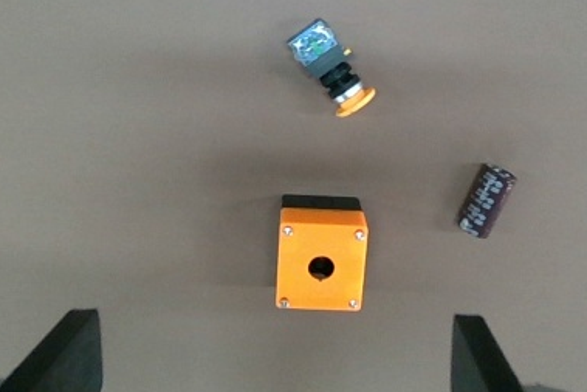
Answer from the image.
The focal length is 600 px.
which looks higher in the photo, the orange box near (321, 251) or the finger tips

The orange box near (321, 251)

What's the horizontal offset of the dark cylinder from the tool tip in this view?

Right 16 cm

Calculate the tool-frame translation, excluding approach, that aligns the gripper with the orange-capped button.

Right 2 cm; up 5 cm

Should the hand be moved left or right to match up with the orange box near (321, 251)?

Right

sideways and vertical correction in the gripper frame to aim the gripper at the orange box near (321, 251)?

Right 1 cm; down 9 cm

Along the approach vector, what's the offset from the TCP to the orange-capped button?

34 cm

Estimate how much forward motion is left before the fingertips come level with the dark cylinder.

36 cm

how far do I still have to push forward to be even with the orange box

32 cm

